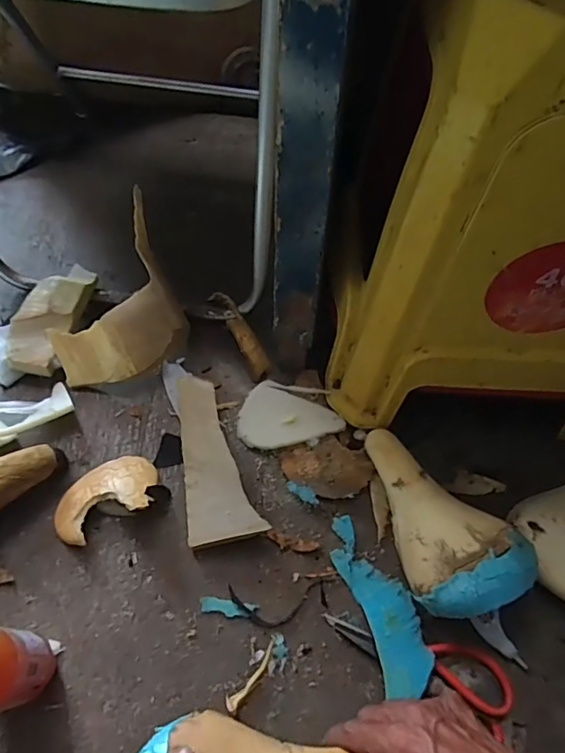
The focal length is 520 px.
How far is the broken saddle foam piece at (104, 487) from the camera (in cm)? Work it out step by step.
Endpoints: (54, 528), (155, 467)
Physical size ~ 14.0 cm
Apparent size = sqrt((155 - 54)**2 + (528 - 467)**2) = 118 px
Depth = focal length * physical size / apparent size = 520 * 14.0 / 118 = 61.7 cm
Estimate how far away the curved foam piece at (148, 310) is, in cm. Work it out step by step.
Endpoints: (133, 189), (186, 341)
Physical size ~ 22.9 cm
Apparent size = sqrt((186 - 133)**2 + (341 - 189)**2) = 161 px
Depth = focal length * physical size / apparent size = 520 * 22.9 / 161 = 74.0 cm
